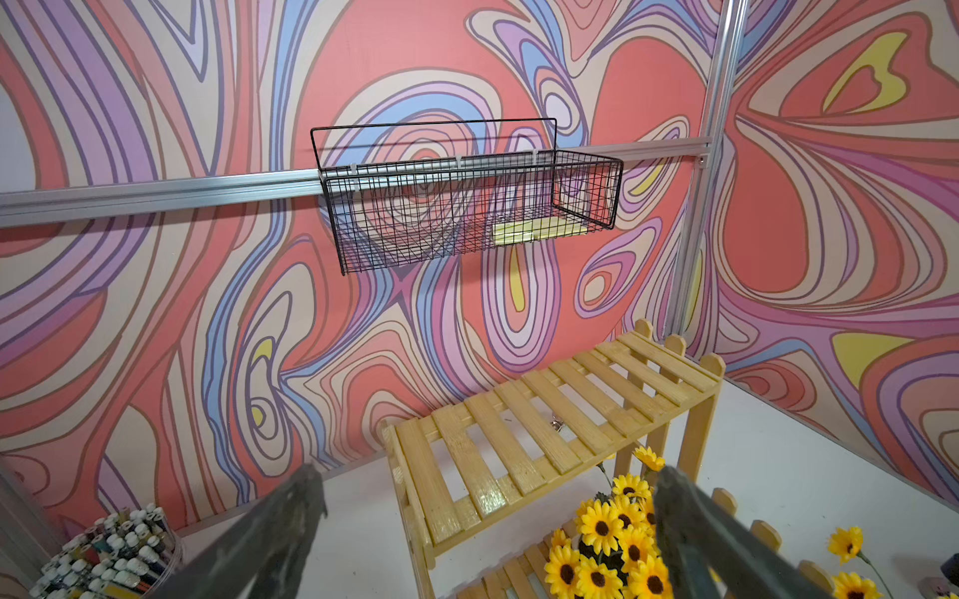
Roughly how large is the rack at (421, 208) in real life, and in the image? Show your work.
True span ≈ 50.0 cm
Edges: (326, 201), (607, 157)
Span in pixels = sqrt((607 - 326)^2 + (201 - 157)^2) = 284 px
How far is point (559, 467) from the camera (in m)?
0.231
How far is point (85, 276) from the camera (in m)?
0.394
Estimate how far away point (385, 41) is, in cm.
45.4
